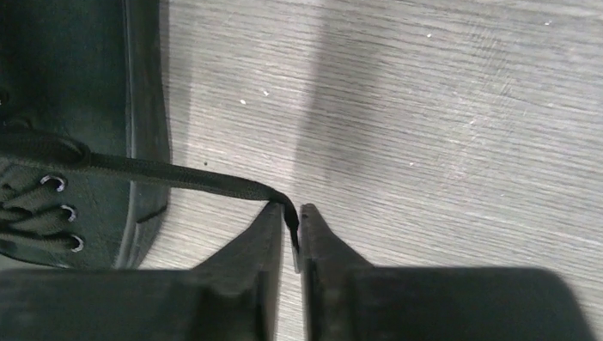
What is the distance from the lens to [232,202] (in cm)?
19.2

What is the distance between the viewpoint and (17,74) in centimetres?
11.9

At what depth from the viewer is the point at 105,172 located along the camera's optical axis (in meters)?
0.125

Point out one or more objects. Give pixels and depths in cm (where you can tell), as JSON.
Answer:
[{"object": "shoe", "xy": [59, 54], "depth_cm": 12.3}, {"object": "lace", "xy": [180, 180]}]

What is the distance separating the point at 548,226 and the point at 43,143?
0.645ft

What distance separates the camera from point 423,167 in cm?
16.2

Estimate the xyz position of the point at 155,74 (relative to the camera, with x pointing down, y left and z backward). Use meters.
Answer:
(-0.043, 0.065, -0.163)

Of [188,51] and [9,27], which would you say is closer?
[9,27]

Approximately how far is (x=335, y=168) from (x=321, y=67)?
0.046 metres

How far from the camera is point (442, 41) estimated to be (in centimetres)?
13.9

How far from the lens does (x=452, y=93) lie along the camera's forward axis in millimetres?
146

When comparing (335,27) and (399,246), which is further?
(399,246)

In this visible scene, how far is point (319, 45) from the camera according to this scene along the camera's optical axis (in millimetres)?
149

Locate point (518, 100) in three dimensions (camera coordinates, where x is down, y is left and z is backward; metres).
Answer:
(-0.027, -0.083, -0.142)

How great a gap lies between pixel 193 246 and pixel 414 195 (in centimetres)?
12.4

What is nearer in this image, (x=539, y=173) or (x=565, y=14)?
(x=565, y=14)

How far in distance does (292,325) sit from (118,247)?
0.108 meters

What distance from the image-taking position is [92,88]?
0.136m
